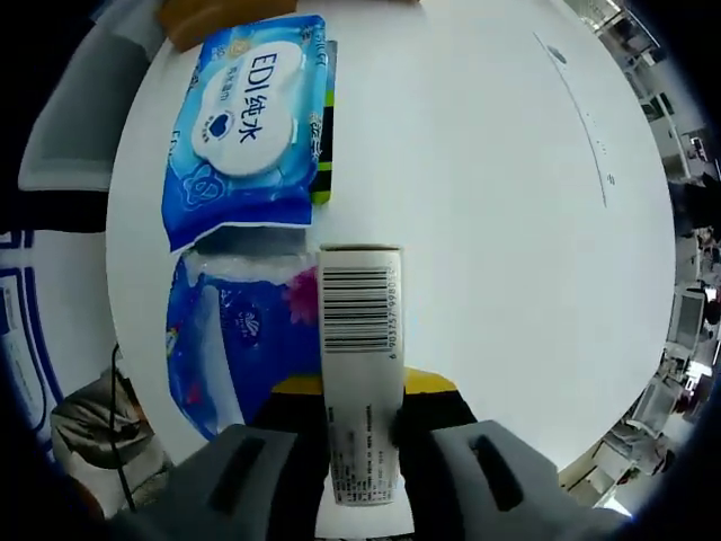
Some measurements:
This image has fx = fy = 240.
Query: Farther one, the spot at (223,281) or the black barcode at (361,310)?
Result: the spot at (223,281)
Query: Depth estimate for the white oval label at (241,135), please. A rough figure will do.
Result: 0.11 m
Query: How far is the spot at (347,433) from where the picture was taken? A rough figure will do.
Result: 0.07 m
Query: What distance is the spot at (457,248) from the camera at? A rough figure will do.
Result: 0.15 m
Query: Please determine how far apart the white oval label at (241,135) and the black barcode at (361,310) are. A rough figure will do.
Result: 0.12 m
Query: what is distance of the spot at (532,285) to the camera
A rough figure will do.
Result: 0.15 m
